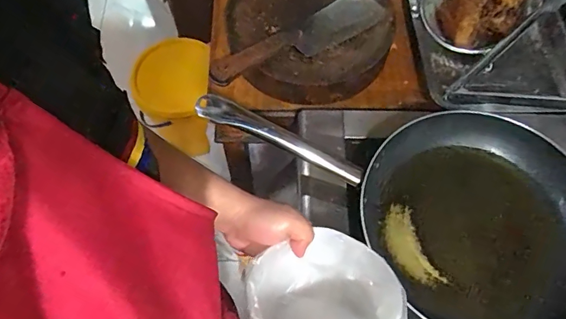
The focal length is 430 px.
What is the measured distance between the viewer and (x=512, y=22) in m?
0.780

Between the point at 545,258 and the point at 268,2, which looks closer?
the point at 545,258

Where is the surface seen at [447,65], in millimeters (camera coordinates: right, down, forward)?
(290, -165, 777)

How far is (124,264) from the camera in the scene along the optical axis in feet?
0.750

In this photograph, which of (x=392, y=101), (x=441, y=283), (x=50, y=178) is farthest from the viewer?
(x=392, y=101)

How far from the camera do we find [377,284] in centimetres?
43.8

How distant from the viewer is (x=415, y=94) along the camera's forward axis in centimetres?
72.6

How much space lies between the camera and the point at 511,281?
1.895 feet

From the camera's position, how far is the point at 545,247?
57.5cm

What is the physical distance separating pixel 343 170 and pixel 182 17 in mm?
1270

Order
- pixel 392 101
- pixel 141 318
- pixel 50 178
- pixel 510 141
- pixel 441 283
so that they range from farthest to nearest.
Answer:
1. pixel 392 101
2. pixel 510 141
3. pixel 441 283
4. pixel 141 318
5. pixel 50 178

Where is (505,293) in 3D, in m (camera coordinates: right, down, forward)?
(0.293, 0.178, 0.575)

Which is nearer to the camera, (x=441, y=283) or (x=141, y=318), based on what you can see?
(x=141, y=318)

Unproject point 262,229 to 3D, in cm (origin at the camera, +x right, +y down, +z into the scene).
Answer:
(-2.1, 7.1, 43.5)

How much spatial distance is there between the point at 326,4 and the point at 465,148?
338 millimetres

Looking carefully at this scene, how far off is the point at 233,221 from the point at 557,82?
64.9 centimetres

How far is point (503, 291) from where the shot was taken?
57.6 centimetres

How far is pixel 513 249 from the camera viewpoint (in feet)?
1.926

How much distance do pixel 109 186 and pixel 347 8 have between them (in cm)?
61.5

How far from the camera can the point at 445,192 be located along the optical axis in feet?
2.063

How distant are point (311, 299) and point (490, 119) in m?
0.350

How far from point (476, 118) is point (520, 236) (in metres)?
0.170

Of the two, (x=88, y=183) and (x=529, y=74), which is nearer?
(x=88, y=183)
